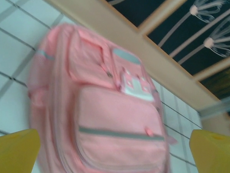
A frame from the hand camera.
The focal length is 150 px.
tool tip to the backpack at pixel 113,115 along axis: 165 millimetres
